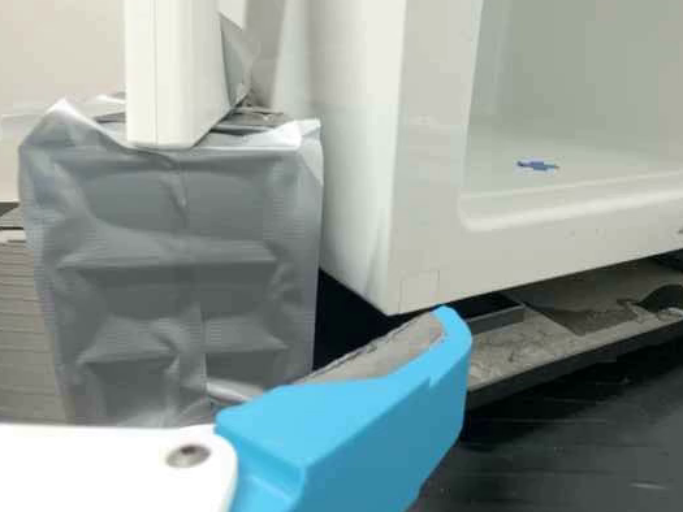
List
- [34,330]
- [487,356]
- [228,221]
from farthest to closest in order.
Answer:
[34,330], [487,356], [228,221]

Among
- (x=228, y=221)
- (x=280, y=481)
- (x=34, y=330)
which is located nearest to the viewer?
(x=280, y=481)

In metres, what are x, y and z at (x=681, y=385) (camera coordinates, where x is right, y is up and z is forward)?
(0.159, -0.061, 0.261)

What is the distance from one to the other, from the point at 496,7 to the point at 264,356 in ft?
1.370

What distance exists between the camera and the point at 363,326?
0.263m

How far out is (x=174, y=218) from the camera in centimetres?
19.5

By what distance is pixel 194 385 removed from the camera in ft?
0.721

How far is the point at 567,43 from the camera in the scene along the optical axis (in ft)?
1.503

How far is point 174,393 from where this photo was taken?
220mm

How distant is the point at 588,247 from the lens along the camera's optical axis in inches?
10.60

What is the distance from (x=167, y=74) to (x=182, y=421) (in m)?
0.129

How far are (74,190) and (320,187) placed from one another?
0.257 feet

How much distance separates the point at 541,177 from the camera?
314 millimetres

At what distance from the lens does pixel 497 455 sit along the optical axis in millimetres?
217

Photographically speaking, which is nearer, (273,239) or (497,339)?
(273,239)

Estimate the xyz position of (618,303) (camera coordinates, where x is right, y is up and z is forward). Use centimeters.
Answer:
(14.8, -2.5, 29.8)

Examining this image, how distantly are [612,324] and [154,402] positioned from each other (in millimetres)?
213

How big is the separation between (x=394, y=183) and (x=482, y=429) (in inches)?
4.21

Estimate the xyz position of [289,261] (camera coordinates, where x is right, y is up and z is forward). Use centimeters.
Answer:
(-1.9, -0.2, 20.6)

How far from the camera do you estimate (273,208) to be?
19.7 cm

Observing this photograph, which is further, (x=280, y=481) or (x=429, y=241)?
(x=429, y=241)

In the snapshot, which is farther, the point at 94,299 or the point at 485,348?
the point at 485,348
